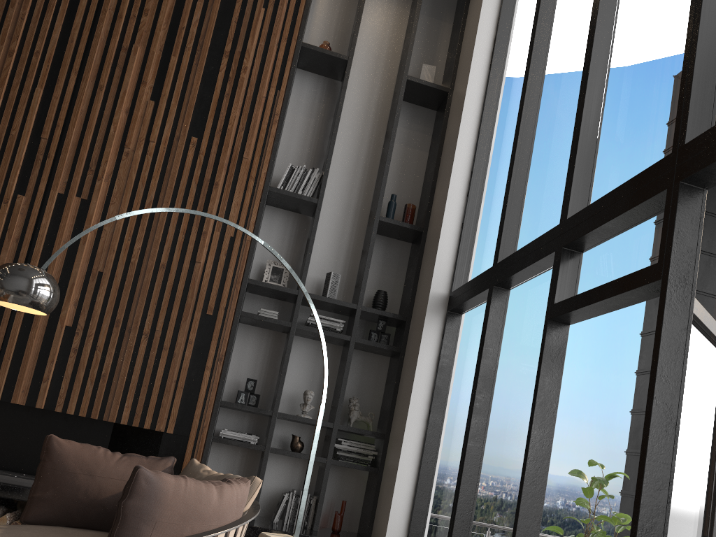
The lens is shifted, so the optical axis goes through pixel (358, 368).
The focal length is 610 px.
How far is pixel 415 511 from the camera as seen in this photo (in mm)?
4636

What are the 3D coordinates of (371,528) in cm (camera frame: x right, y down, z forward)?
(11, 132, 501)

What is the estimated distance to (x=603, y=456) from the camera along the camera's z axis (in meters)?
22.1

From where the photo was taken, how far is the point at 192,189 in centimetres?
484

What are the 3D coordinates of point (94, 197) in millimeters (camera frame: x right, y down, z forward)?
(-2007, -1297, 4652)

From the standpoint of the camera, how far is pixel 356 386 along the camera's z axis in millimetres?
5455

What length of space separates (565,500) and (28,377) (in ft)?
69.8

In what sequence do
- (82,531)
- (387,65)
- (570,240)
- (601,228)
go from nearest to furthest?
(601,228), (570,240), (82,531), (387,65)

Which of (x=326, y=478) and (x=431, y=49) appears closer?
(x=326, y=478)

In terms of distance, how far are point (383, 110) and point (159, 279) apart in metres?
2.71

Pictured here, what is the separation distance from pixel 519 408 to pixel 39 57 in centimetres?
443

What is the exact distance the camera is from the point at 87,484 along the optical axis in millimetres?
3442

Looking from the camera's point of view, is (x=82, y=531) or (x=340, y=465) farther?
(x=340, y=465)

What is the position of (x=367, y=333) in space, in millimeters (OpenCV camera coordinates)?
(85, -309, 5526)

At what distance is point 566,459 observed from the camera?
22875 mm

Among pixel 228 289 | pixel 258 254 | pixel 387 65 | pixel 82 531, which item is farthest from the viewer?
pixel 387 65

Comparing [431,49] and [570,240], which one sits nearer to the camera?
[570,240]

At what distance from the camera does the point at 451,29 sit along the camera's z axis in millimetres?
6024

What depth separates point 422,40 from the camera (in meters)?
5.95

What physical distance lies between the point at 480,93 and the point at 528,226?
6.07ft

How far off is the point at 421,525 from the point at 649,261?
2715 mm

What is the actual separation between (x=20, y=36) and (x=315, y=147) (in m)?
2.44

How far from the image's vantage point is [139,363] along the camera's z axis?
462 cm
